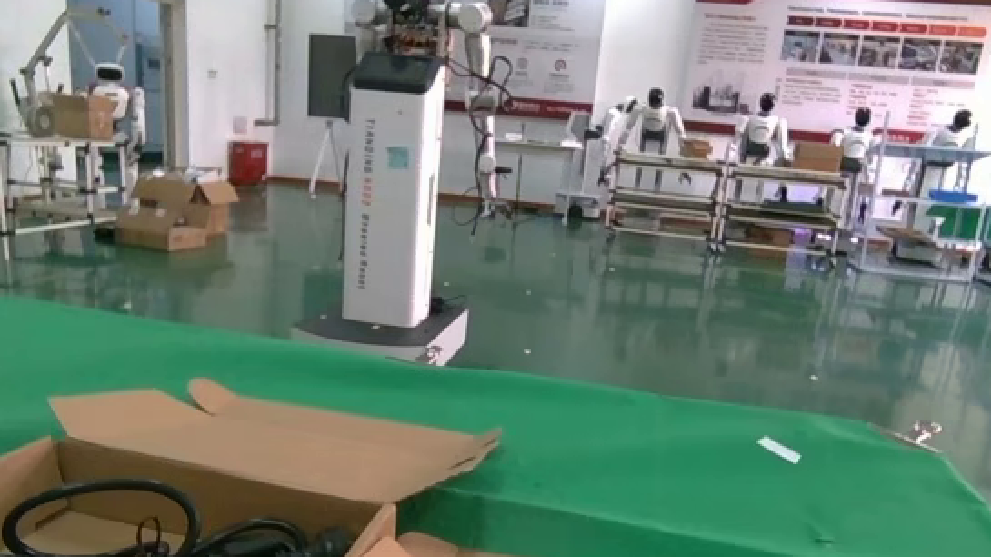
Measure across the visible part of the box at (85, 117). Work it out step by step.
Physical size ≈ 36.4 cm
Edges: (53, 115), (111, 119)
Size in the image = √((111 - 53)² + (119 - 115)²) = 58 px
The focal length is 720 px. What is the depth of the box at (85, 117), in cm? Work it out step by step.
Distance = focal length × physical size / size in the image = 720 × 36.4 / 58 = 451.9 cm
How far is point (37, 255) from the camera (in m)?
4.282
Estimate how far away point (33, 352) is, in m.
0.772
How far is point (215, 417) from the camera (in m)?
0.644
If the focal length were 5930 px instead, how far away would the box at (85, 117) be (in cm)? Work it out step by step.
Distance = focal length × physical size / size in the image = 5930 × 36.4 / 58 = 3721.6 cm
